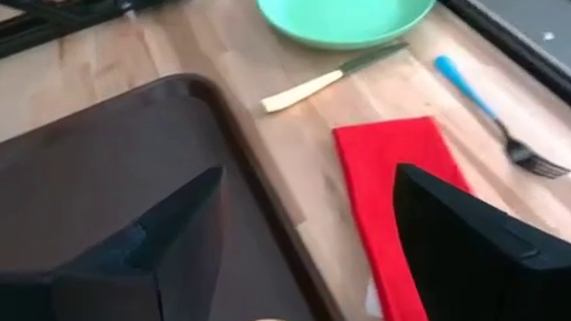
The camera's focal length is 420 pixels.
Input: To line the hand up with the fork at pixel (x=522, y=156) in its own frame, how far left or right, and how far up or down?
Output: 24.6 centimeters to the right, 13.6 centimeters down
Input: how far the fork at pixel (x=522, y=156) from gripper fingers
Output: 40.1 centimeters
